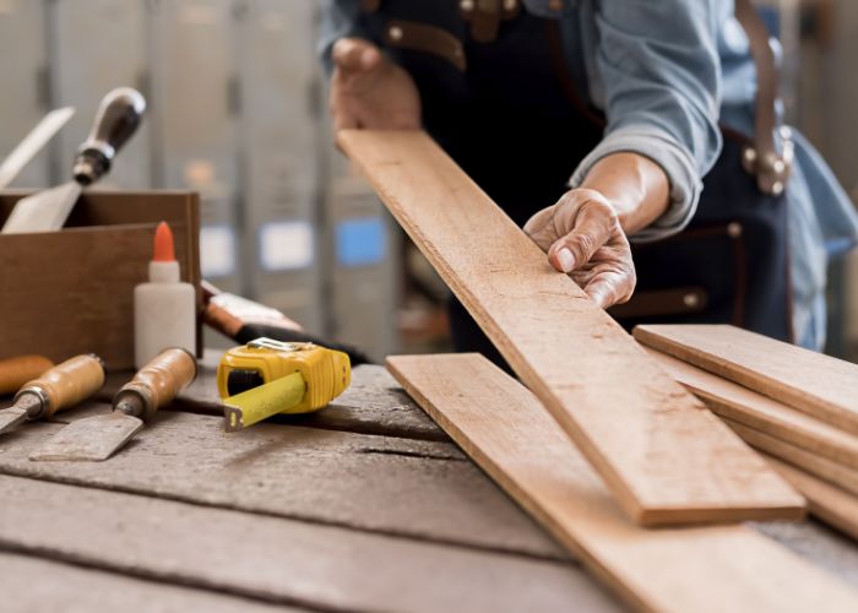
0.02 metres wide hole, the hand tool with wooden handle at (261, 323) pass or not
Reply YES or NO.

NO

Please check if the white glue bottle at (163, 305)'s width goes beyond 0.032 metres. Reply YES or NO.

YES

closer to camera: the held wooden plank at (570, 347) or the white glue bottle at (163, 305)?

the held wooden plank

